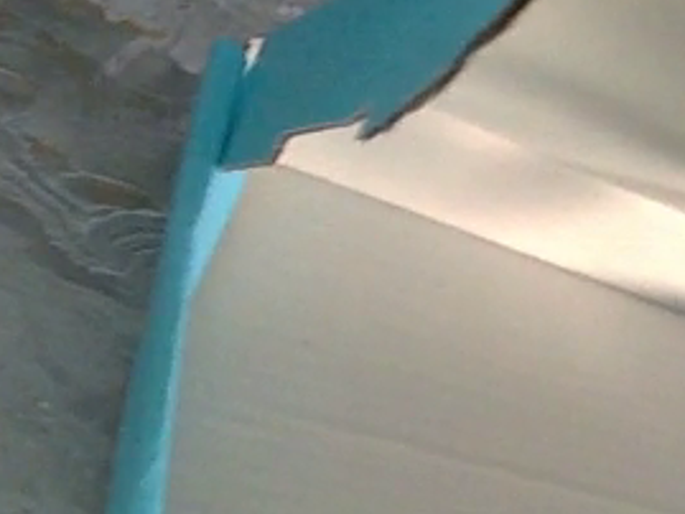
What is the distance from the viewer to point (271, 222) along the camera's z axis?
0.630 ft

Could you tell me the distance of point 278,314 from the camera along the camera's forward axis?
0.185m

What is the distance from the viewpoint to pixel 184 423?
16.9 cm

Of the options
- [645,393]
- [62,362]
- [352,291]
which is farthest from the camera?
[645,393]

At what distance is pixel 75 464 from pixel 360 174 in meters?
0.077

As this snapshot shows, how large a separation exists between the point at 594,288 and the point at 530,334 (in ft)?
0.075

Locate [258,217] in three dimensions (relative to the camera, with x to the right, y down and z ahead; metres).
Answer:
(-0.015, -0.007, 0.191)

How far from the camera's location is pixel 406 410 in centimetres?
18.8

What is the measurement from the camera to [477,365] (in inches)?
7.82

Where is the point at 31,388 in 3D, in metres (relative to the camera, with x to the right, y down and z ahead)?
(-0.049, 0.021, 0.162)

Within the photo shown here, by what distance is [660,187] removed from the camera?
0.546ft

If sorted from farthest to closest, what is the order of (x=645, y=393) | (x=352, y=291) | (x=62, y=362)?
(x=645, y=393) → (x=352, y=291) → (x=62, y=362)

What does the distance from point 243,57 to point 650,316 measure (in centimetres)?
11.0

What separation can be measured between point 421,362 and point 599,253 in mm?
48

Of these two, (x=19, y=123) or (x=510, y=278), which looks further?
(x=510, y=278)

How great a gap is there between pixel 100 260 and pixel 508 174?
0.076 meters

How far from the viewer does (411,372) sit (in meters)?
0.192

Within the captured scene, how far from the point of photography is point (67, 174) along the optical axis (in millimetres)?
179

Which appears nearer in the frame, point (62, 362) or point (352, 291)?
point (62, 362)

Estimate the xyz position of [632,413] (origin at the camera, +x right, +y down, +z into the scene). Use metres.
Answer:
(0.063, 0.034, 0.211)

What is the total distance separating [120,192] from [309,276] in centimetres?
3.7

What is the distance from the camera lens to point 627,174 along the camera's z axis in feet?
0.542

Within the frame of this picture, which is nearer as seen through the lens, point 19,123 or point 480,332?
point 19,123
